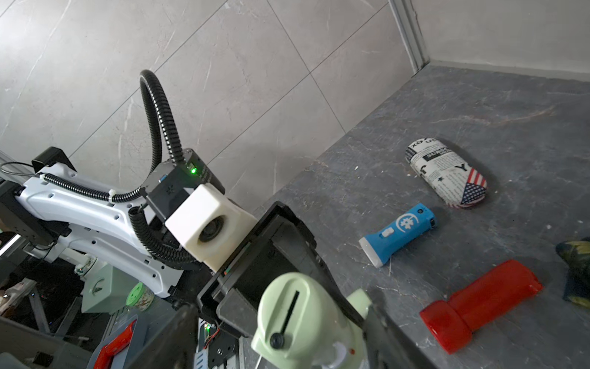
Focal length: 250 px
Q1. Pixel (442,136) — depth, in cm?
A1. About 50.1 cm from the camera.

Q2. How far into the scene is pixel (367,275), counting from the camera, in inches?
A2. Pixel (367,275) sits about 16.3 in away.

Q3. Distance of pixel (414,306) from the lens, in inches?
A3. The depth is 13.7 in.

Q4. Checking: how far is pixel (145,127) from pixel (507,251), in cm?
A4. About 75.4 cm.

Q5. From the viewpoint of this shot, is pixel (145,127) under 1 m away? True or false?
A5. true

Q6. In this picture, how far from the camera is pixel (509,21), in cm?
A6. Somewhere near 47.2 cm.

